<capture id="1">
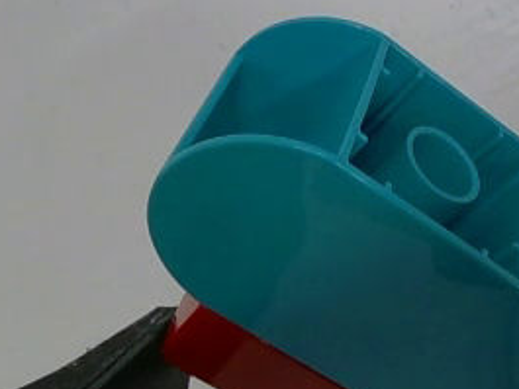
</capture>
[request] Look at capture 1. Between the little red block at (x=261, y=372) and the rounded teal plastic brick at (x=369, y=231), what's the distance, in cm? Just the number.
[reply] 4.2
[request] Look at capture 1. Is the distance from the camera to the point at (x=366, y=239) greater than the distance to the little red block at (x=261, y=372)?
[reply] no
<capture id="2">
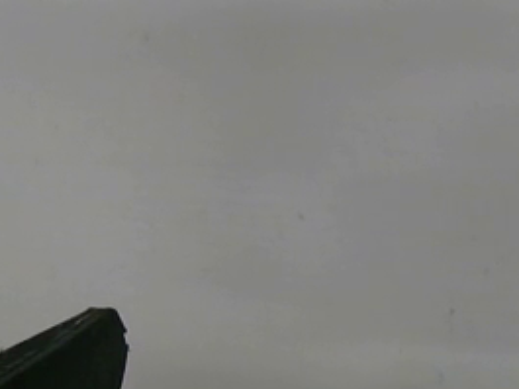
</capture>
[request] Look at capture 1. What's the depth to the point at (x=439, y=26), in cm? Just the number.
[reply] 23.1
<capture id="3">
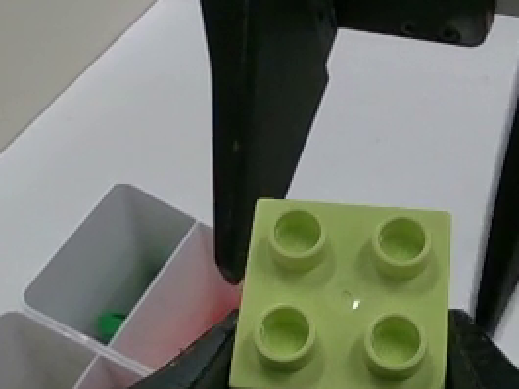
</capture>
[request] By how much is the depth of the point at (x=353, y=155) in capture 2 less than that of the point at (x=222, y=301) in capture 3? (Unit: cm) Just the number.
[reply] 21.6
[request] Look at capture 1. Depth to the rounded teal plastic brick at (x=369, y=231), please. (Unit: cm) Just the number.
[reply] 9.7
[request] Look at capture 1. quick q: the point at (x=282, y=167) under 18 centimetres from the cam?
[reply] yes
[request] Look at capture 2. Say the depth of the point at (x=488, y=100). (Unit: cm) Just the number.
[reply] 24.7
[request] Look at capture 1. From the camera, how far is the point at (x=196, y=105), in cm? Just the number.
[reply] 25.9
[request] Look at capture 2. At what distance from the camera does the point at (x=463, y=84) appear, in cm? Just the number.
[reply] 25.2
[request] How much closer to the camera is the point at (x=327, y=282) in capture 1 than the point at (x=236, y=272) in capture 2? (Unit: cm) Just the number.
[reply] 17.3
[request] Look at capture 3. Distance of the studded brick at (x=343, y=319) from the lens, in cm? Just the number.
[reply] 11.2
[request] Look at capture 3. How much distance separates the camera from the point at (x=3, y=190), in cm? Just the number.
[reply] 68.2
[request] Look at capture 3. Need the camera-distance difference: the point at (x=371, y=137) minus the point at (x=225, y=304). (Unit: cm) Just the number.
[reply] 16.1
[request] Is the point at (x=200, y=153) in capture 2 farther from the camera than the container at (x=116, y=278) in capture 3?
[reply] no
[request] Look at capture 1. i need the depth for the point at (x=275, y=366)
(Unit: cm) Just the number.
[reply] 12.6
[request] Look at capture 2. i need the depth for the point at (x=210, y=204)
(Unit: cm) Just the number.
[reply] 28.8
